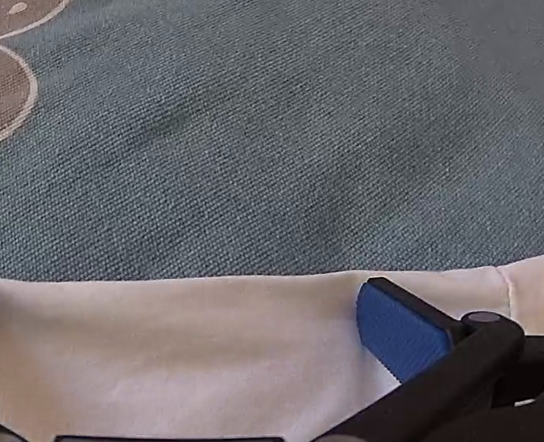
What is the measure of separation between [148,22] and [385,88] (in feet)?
0.304

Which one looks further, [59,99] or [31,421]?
[59,99]

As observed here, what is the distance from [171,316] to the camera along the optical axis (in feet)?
0.473

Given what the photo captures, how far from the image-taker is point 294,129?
190mm

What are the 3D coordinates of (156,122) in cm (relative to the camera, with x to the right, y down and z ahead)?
(-3.7, -3.1, 18.5)

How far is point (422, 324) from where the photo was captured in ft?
0.360

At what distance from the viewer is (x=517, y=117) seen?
8.17 inches

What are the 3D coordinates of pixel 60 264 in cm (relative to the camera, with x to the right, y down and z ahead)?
(-5.8, 1.3, 15.5)

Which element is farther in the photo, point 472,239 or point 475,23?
point 475,23

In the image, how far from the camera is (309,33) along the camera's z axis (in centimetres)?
21.6

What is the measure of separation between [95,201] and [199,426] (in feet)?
0.242

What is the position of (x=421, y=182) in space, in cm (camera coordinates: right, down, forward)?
(4.8, -1.1, 18.5)

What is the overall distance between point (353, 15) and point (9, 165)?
144 millimetres

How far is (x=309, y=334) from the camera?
0.477 ft

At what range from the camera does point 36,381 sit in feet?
0.429

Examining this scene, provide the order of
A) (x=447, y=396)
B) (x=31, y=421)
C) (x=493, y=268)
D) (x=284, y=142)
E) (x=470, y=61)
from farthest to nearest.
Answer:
(x=470, y=61)
(x=284, y=142)
(x=493, y=268)
(x=31, y=421)
(x=447, y=396)

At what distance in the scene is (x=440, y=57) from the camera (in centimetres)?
21.9

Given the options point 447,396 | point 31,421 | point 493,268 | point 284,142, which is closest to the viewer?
point 447,396

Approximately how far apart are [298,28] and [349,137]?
0.181 feet

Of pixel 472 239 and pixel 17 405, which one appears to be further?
pixel 472 239

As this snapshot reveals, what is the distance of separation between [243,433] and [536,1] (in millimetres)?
238

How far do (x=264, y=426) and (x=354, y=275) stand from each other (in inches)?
1.85

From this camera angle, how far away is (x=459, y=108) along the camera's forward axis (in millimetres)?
205
